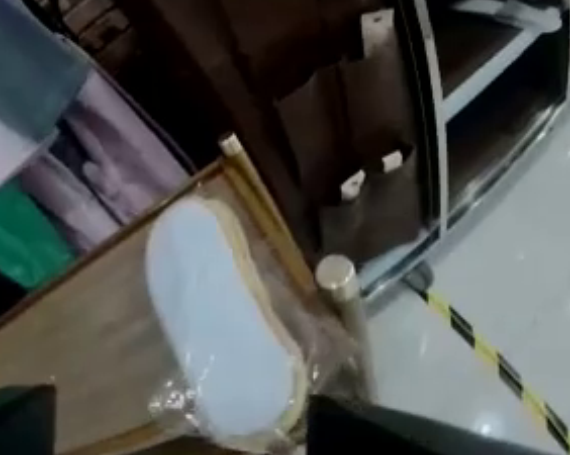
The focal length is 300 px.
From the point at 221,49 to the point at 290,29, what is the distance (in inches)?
3.72

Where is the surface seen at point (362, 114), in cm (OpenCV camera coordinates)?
(13.1, -18.1, 50.2)

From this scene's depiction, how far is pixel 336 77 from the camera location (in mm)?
446

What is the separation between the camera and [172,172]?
49.4cm

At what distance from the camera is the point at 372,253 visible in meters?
0.698

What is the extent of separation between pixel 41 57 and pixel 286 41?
303 mm

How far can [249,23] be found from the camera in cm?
34.9

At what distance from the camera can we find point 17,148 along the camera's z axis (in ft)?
0.898

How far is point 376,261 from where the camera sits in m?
0.720

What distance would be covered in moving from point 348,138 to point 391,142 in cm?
9.9

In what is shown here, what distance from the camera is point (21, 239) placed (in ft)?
1.115

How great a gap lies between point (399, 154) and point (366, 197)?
0.099 m

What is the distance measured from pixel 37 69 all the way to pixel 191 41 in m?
0.189

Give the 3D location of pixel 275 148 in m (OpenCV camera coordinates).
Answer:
(-0.011, -0.119, 0.467)

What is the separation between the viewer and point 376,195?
0.606 m

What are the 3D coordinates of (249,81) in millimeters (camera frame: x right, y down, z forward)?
(-39, -195, 394)

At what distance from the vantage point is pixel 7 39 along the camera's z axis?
0.701 feet

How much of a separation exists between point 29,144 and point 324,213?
1.578ft
